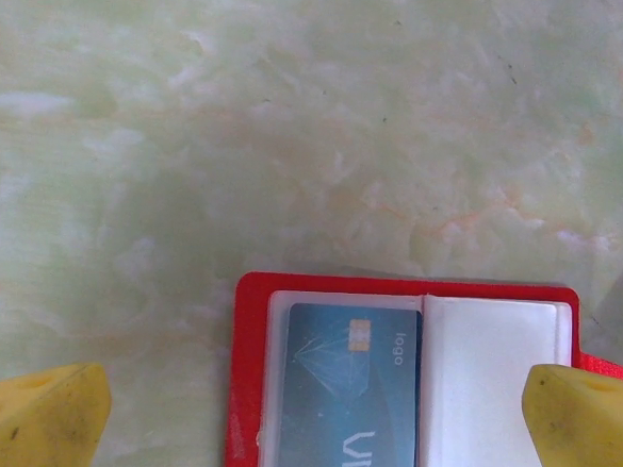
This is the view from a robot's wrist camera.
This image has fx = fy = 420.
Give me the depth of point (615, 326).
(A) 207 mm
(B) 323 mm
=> A
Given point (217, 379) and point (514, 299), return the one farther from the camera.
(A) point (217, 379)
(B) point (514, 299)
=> B
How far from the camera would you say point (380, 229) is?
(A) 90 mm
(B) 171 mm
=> B
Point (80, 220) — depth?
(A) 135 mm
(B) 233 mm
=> A
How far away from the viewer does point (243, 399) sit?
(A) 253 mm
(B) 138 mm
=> B
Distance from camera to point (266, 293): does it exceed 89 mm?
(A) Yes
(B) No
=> A
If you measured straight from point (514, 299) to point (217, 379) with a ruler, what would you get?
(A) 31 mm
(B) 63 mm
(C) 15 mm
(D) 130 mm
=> D
